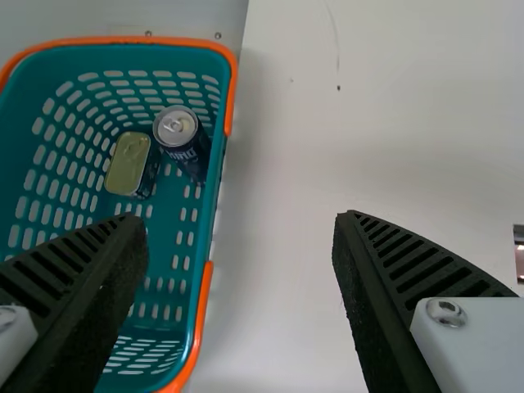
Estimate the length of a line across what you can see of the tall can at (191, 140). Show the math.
Real span ~ 5.2 cm
Endpoints: (170, 156), (204, 131)
Span in pixels = sqrt((204 - 170)**2 + (156 - 131)**2) = 42 px
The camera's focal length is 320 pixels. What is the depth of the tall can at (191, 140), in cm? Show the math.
Distance = focal length * real span / span in pixels = 320 * 5.2 / 42 = 39.6 cm
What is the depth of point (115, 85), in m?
0.45
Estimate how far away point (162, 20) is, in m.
0.60
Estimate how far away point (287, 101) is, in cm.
39.1
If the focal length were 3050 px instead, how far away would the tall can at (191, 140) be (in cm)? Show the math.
Distance = focal length * real span / span in pixels = 3050 * 5.2 / 42 = 377.6 cm
